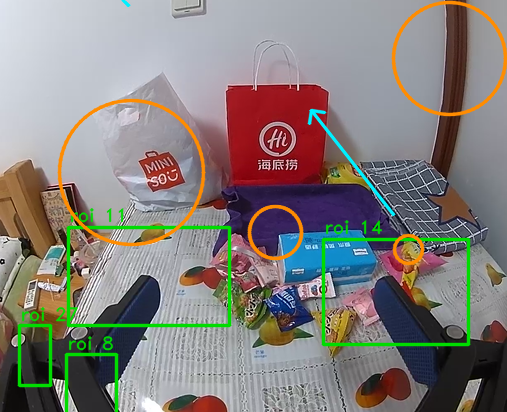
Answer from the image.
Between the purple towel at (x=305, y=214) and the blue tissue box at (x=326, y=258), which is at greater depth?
the purple towel
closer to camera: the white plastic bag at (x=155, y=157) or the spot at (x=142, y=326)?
the spot at (x=142, y=326)
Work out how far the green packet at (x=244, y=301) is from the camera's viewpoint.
345 millimetres
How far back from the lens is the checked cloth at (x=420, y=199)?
571 millimetres
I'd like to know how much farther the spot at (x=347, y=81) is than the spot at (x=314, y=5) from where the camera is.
112 millimetres
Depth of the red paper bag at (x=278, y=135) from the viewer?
565 millimetres
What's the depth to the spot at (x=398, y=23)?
504 millimetres
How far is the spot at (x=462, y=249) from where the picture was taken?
439 millimetres
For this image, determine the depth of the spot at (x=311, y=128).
553 millimetres
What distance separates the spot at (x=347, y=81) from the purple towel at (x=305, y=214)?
386 millimetres
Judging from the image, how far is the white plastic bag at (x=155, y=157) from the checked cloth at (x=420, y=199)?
665 millimetres
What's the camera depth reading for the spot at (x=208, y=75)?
593 millimetres
